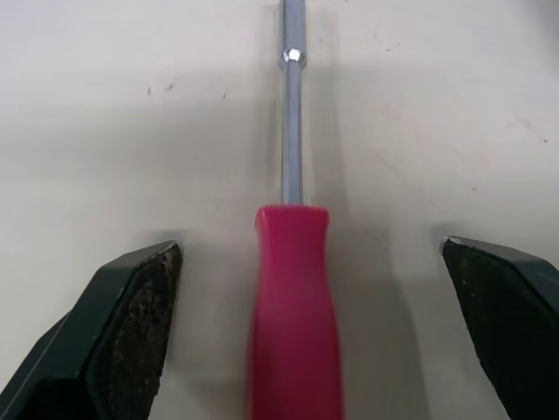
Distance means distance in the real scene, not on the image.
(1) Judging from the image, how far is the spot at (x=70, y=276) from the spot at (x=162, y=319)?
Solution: ~31 millimeters
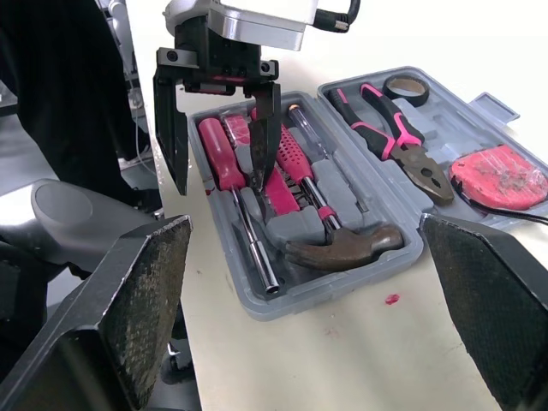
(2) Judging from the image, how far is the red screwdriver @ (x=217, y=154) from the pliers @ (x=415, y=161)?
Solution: ~157 millimeters
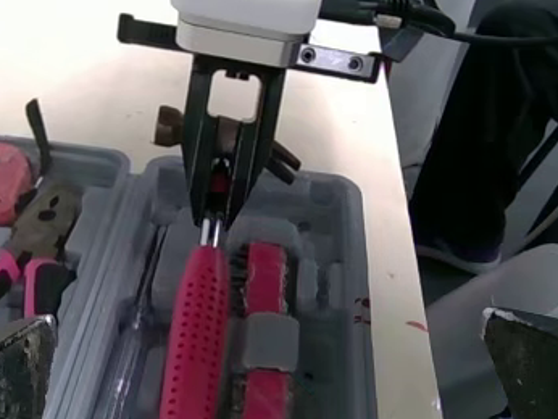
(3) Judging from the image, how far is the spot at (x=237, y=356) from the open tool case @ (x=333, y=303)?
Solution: ~56 millimeters
